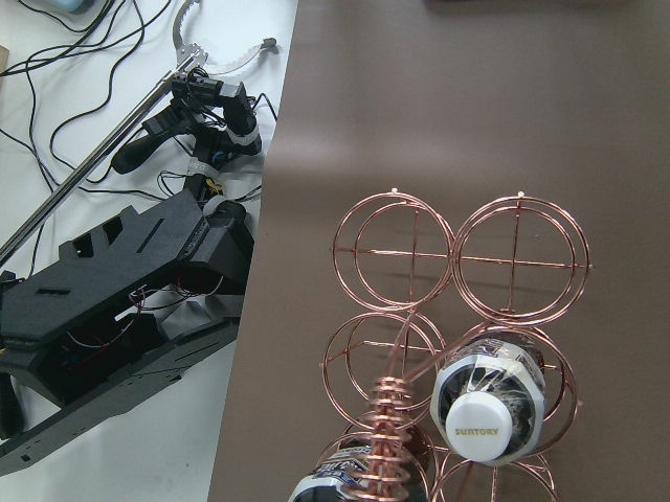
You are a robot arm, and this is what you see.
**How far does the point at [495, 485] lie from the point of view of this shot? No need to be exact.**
about 44 cm

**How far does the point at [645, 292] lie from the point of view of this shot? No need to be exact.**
about 43 cm

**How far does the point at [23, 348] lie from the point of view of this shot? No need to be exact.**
about 49 cm

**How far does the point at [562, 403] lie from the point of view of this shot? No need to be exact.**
about 44 cm

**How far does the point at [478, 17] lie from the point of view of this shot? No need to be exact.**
about 50 cm

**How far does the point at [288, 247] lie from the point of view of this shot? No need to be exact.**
about 52 cm

